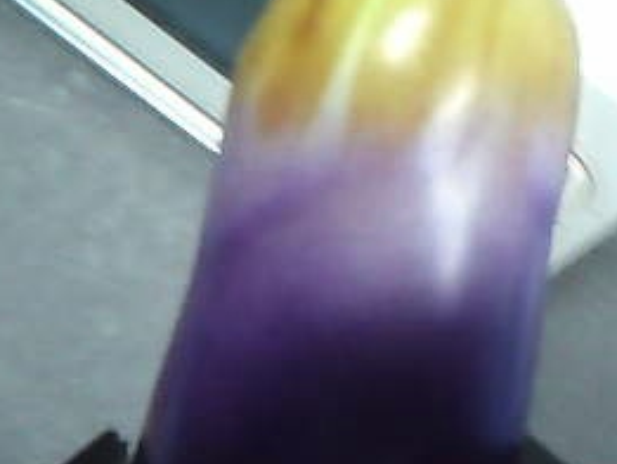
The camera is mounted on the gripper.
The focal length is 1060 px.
Between pixel (145, 358) and pixel (523, 323), the one that comes first in depth is pixel (523, 323).
Seen from the camera, the eggplant at (365, 351) lies at a depth of 9cm.
The depth gap between pixel (291, 254) and the farther pixel (147, 58) is 37cm.
Comparing how far pixel (308, 145) and pixel (537, 394) are from the camera, the nearer is pixel (308, 145).
